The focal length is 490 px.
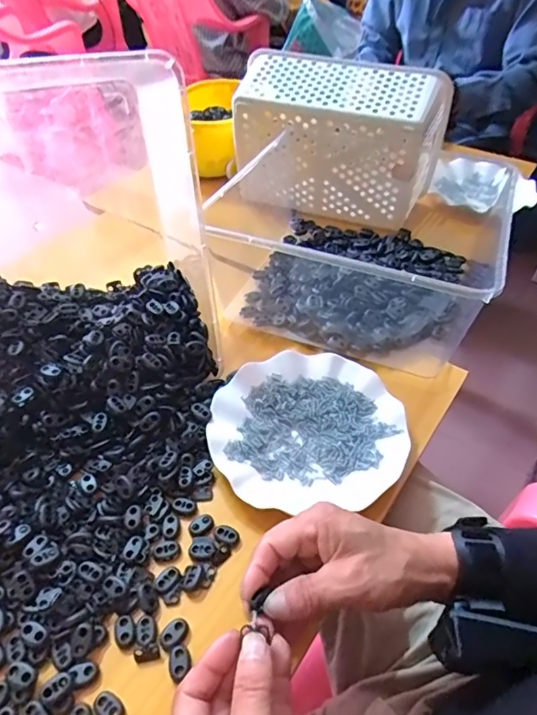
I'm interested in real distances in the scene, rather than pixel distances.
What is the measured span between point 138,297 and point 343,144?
369 mm

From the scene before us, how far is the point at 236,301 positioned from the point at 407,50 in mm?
975

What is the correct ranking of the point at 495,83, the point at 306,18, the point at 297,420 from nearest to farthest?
the point at 297,420
the point at 495,83
the point at 306,18

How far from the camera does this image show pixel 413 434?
1.586 ft

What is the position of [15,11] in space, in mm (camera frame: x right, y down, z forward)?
(-1057, -1444, 2052)

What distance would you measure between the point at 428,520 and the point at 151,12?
6.867ft

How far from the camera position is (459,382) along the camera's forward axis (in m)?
0.54

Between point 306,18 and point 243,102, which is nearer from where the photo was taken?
point 243,102

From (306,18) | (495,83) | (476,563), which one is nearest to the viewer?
(476,563)

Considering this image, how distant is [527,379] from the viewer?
4.082ft

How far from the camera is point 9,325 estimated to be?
483 mm

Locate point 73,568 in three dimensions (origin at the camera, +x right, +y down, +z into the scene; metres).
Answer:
(-0.148, 0.160, 0.374)

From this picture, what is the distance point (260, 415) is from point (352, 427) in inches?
3.51

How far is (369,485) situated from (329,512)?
0.10 meters

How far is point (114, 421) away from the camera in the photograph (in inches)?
17.61

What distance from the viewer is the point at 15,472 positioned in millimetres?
421

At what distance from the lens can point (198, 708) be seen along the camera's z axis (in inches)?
11.10

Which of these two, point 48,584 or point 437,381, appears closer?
point 48,584

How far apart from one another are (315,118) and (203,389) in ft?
1.38

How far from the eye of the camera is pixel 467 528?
34.6 centimetres

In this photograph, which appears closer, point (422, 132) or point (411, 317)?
point (411, 317)

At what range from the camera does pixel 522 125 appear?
1.13 m

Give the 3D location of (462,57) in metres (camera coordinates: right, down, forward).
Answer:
(0.451, -0.699, 1.146)
